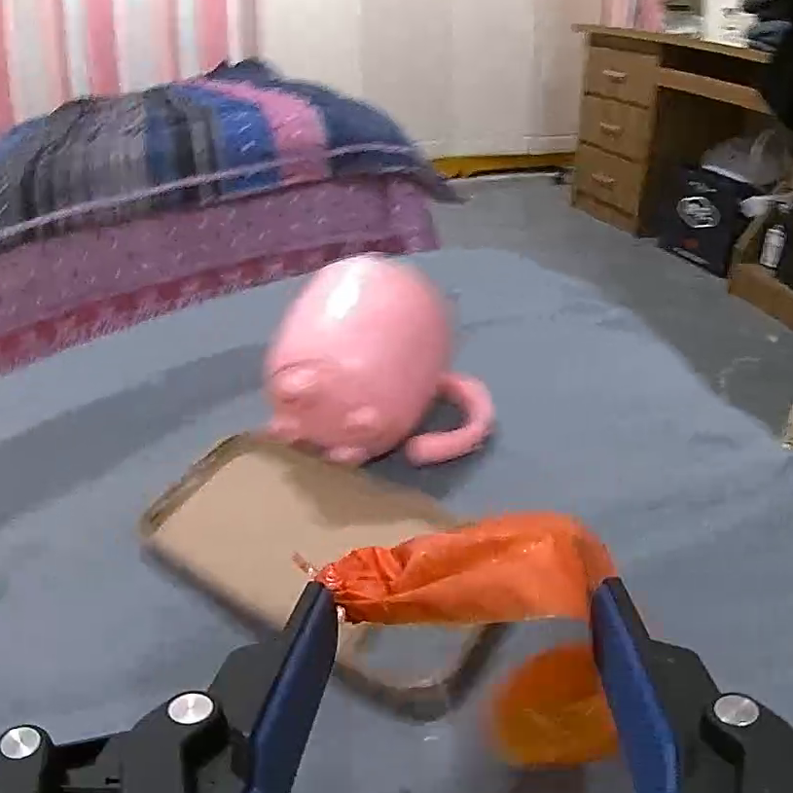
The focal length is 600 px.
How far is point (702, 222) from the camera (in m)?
1.709
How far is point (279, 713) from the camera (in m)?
0.077
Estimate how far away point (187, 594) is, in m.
0.206
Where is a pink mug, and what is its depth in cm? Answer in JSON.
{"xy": [363, 358], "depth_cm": 23.3}
